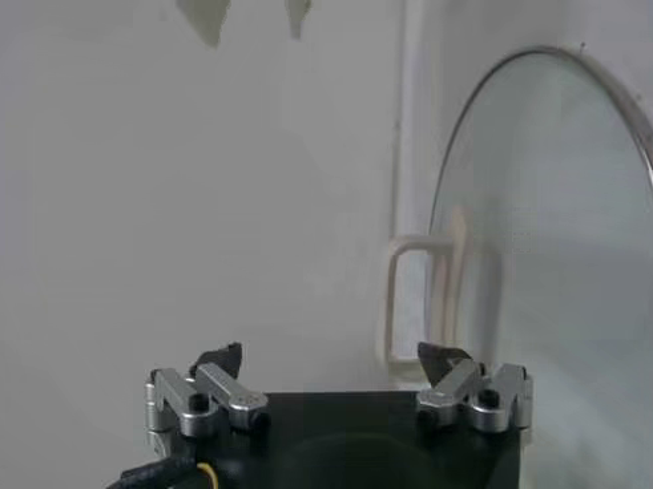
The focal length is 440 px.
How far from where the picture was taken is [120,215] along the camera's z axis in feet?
1.990

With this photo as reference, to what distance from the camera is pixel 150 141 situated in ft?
1.934

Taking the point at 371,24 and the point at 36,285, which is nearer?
the point at 371,24

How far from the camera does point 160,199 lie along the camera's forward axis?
0.604 meters

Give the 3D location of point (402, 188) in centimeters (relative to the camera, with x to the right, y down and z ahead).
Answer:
(9.7, -7.3, 57.3)

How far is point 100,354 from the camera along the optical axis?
64.4 centimetres

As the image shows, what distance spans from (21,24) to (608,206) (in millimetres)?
697

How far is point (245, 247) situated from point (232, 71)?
24.0 cm

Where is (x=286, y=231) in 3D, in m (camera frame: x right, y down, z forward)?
(-0.057, -0.018, 0.618)

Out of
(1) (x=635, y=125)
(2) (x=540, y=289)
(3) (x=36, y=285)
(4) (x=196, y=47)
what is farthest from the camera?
(3) (x=36, y=285)

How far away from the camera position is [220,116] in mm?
587

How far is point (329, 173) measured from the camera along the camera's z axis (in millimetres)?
605

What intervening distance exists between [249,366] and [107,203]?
0.313 m

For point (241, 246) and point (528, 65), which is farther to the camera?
point (241, 246)

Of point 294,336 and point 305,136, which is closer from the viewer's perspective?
point 305,136

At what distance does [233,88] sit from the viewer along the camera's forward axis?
58.2cm

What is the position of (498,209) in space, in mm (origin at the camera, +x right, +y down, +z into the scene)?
(109, -22, 283)

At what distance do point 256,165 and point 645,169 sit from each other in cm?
49.4

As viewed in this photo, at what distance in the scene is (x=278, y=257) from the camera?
62.4 cm

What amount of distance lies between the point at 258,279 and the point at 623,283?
0.506m

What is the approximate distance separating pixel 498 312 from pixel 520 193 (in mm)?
78

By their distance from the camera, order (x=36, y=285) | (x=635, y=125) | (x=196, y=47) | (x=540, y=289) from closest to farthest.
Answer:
(x=635, y=125)
(x=540, y=289)
(x=196, y=47)
(x=36, y=285)

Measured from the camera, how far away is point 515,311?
0.844ft
